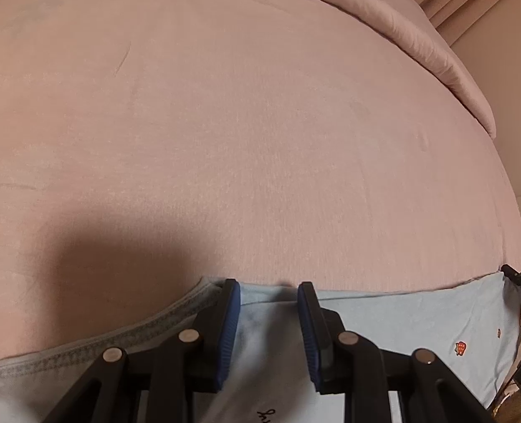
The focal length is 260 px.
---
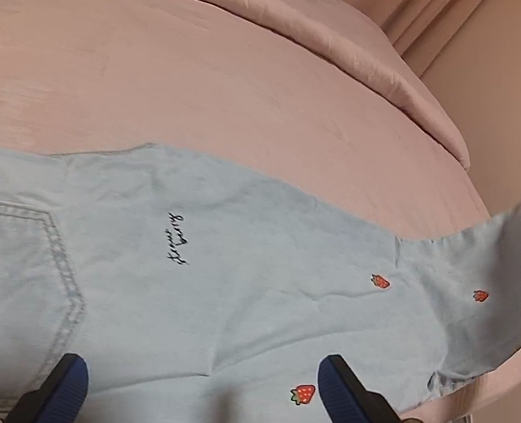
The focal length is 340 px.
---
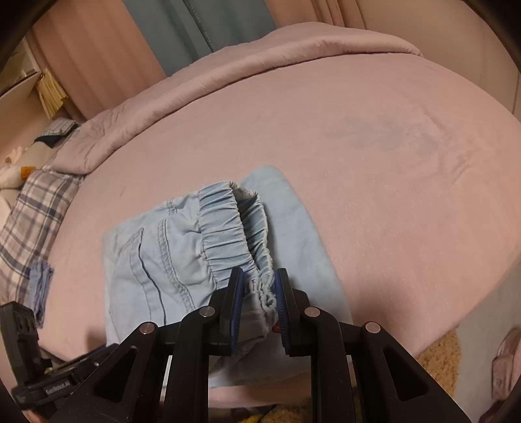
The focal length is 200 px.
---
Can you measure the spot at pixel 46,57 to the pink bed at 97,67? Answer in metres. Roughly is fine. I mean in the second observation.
0.05m
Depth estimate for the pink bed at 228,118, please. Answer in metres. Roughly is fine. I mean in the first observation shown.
0.15m
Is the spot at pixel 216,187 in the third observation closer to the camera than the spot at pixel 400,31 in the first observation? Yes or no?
Yes
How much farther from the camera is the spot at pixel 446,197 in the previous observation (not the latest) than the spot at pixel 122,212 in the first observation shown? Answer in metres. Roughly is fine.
0.49m
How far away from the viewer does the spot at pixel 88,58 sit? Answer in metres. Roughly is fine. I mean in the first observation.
0.12m
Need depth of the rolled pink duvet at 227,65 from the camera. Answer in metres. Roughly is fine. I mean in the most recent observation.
0.49m
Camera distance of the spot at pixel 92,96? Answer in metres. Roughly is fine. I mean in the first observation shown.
0.12m
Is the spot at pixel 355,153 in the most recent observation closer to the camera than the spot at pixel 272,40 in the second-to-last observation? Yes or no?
Yes
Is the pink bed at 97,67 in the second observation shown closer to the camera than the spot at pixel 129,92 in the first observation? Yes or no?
No
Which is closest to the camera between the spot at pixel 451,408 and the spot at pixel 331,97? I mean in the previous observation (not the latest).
The spot at pixel 451,408
